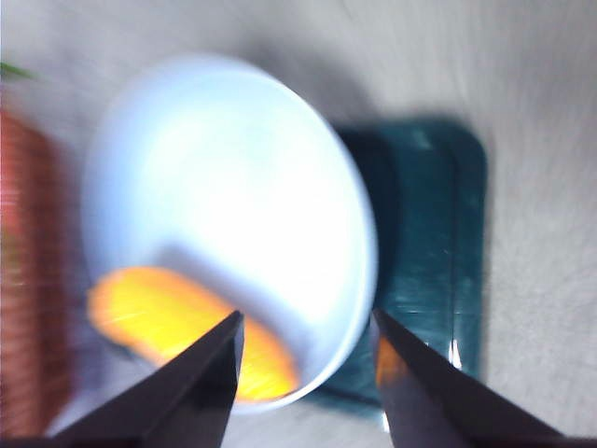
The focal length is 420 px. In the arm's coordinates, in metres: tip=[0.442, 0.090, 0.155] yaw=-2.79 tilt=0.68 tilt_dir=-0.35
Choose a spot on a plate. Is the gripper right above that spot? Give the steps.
Plate: at (234, 187)
Where the gripper would land: (423, 288)
Offset right in the picture ≈ -0.121 m
Offset up in the picture ≈ 0.059 m
Picture right, in the arm's axes = (cos(yaw), sin(yaw)) = (cos(-2.79), sin(-2.79)) = (-0.939, -0.344)
Picture up, in the arm's axes = (-sin(yaw), cos(yaw)) = (0.344, -0.939)
Move = offset right * picture right + offset up * picture up = -0.121 * (-0.939, -0.344) + 0.059 * (0.344, -0.939) = (0.134, -0.014) m
New position = tip + move = (0.442, 0.090) + (0.134, -0.014) = (0.576, 0.076) m
Length of the move = sqrt(0.134^2 + (-0.014)^2) = 0.135 m
Lined up (within 0.02 m)? 0.135 >= 0.02, so no
